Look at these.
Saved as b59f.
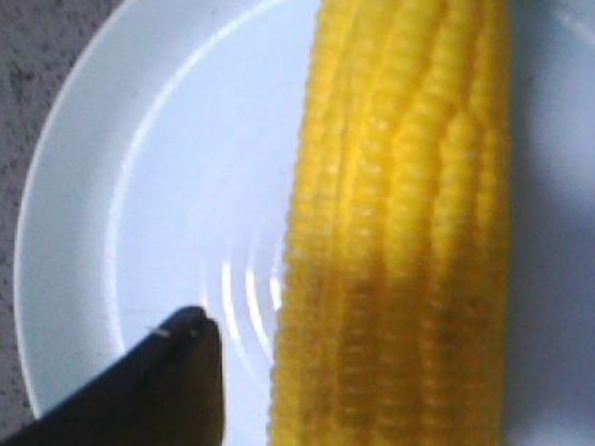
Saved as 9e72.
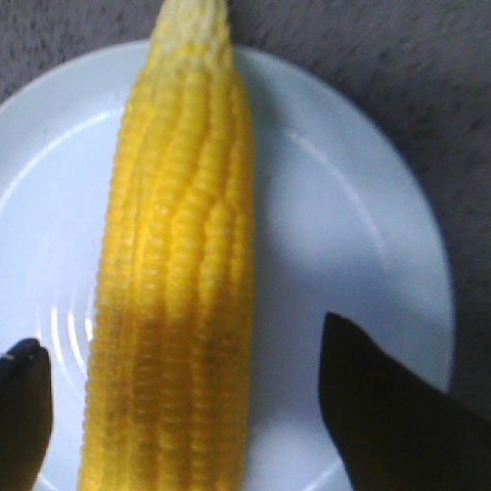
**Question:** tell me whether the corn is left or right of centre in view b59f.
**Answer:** Right

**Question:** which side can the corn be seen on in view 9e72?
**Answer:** Left

